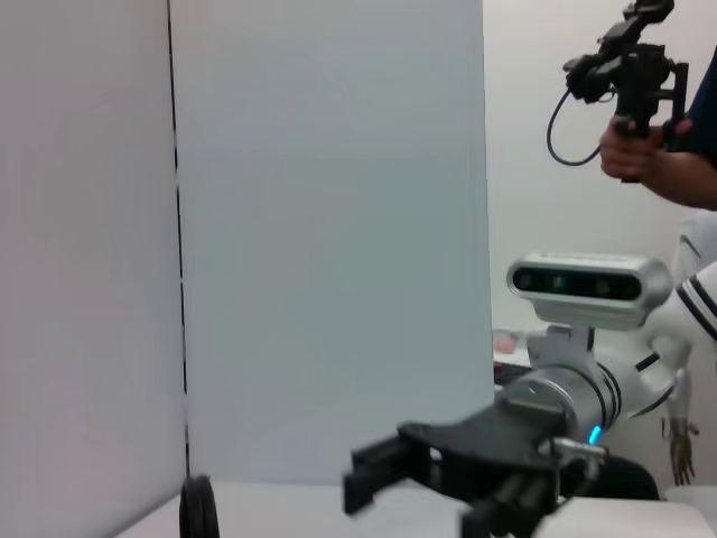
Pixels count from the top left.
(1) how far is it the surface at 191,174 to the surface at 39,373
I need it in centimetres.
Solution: 34.7
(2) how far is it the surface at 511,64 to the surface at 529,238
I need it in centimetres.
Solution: 59.6
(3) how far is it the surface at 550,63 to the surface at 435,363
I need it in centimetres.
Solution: 177.0
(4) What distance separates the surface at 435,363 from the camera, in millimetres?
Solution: 834
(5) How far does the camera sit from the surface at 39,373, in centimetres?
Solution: 65.6
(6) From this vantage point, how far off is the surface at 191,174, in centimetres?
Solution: 90.5
